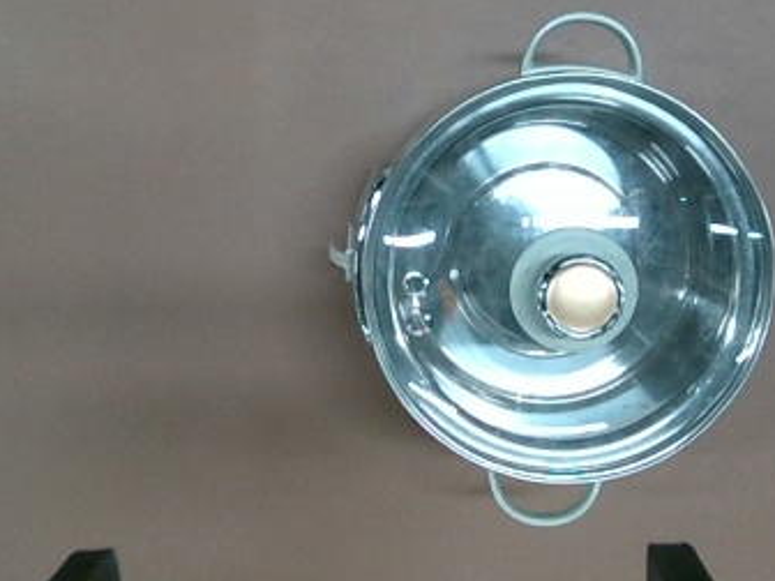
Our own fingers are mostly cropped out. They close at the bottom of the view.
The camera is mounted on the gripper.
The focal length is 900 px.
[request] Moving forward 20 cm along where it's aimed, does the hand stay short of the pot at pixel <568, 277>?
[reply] yes
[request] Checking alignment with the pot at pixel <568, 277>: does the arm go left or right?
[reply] right
